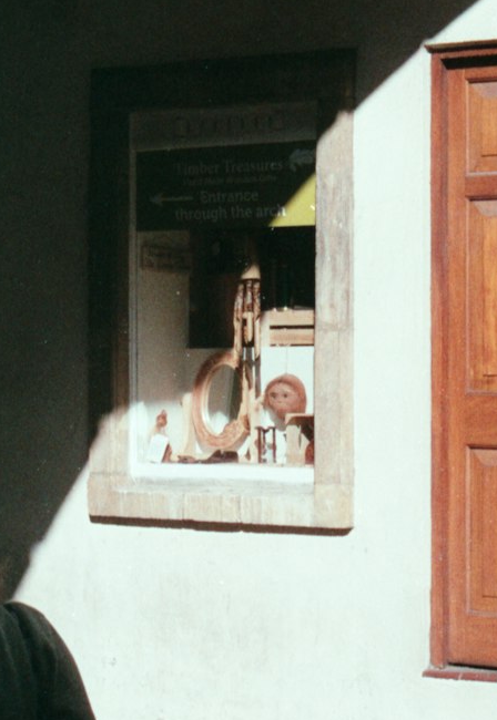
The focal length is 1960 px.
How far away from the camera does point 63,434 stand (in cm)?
942

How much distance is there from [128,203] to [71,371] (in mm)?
853

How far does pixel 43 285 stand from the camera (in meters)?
9.47

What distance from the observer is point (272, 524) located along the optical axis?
340 inches

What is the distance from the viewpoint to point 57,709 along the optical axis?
10.5ft

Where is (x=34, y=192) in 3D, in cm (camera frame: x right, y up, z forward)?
(-103, 81, 949)

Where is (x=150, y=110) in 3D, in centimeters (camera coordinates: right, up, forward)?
(-46, 117, 912)

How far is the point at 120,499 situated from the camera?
9.14 metres

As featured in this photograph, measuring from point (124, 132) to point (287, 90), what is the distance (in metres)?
0.97

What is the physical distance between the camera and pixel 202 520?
887cm

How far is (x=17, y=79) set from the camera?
9553 mm

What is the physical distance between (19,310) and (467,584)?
2711mm

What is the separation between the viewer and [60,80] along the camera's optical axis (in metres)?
9.37

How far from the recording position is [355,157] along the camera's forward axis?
8.41 meters

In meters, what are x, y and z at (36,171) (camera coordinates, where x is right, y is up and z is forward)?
(-1.03, 0.92, 9.49)

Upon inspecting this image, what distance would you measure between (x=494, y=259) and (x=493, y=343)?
35cm

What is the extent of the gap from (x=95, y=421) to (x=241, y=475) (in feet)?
2.51

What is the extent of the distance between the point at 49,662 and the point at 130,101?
6142mm
